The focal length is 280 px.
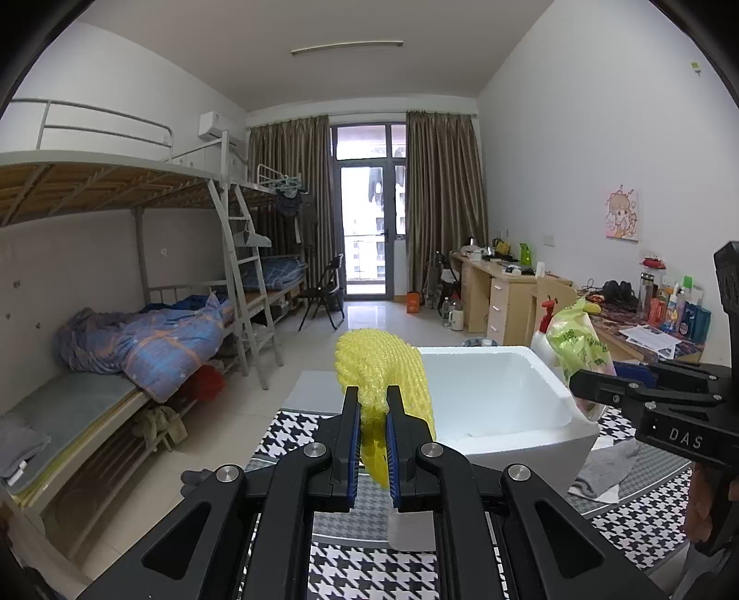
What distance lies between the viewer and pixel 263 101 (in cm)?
296.9

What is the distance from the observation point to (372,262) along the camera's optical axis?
4.028 m

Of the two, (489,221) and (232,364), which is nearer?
(232,364)

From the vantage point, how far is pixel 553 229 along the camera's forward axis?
1914 millimetres

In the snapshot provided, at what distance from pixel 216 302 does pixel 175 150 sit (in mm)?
2028

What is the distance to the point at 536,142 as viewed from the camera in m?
1.903

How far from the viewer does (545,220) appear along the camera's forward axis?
80.04 inches

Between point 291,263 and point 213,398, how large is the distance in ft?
7.293

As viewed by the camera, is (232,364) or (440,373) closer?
(440,373)

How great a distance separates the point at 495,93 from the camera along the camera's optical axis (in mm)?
2390

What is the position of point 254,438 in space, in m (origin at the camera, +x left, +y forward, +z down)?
(0.647, 1.382, 0.647)

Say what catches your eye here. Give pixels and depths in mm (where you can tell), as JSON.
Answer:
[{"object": "white foam box", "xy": [530, 434], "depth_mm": 175}, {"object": "yellow foam fruit net", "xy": [383, 369]}, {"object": "grey cloth", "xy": [605, 470]}]

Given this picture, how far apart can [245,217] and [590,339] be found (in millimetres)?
2139

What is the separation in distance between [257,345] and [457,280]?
7.308 ft

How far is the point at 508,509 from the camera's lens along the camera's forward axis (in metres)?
0.057

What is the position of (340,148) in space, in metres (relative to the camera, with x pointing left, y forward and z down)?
(0.457, 3.540, -2.479)

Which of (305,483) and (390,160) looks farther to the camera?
(390,160)

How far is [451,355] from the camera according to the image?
0.315 metres
